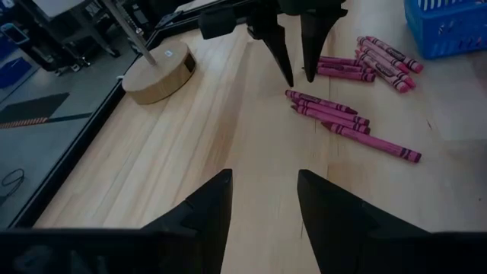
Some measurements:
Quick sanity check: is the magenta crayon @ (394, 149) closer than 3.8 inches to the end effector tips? no
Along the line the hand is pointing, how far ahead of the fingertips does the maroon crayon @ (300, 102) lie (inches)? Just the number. 7.4
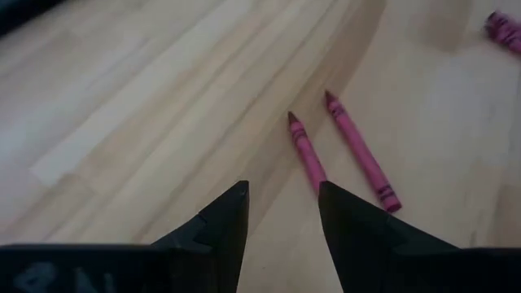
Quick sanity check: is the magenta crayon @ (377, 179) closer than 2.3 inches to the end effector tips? no
